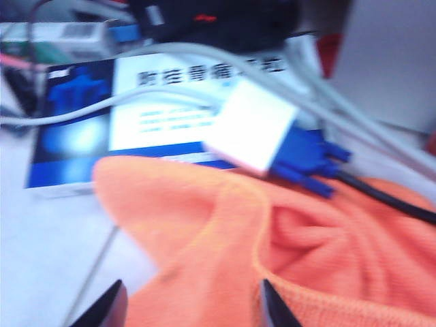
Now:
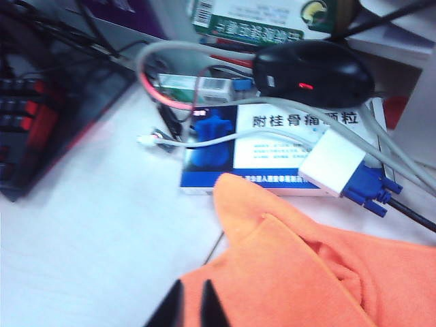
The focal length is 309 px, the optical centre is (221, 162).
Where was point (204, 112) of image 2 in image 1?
[64, 72]
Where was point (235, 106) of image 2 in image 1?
[112, 60]
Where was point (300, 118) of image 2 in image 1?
[206, 71]
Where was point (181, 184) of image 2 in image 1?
[31, 184]
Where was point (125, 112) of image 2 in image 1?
out of view
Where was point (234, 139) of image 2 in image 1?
[109, 107]
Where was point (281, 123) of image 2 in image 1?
[179, 79]
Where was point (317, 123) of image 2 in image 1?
[230, 75]
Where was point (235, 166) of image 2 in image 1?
[113, 147]
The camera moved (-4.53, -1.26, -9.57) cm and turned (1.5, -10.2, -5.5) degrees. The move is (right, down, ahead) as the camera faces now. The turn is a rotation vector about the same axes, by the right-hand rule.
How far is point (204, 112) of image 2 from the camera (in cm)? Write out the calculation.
In image 1: (64, 72)
Lens distortion: small
Corrected for the turn = (64, 72) rotated by (-1.5, 10.2, 5.5) degrees = (137, 75)
Disparity in x = 137 - 204 = -67 px
Pixels from centre = 137 - 221 = -84 px
Depth = (focal length · move right - pixels from centre · move ahead) / disparity = (309 · (-4.53) - (-84) · (-9.57)) / (-67) = (-1399.77 - 803.88) / (-67) = -2203.65 / (-67) = 32.9 cm
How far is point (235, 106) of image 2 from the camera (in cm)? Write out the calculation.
In image 1: (112, 60)
Lens distortion: small
Corrected for the turn = (112, 60) rotated by (-1.5, 10.2, 5.5) degrees = (181, 66)
Disparity in x = 181 - 235 = -54 px
Pixels from centre = 181 - 221 = -40 px
Depth = (focal length · move right - pixels from centre · move ahead) / disparity = (309 · (-4.53) - (-40) · (-9.57)) / (-54) = (-1399.77 - 382.8) / (-54) = -1782.57 / (-54) = 33.0 cm
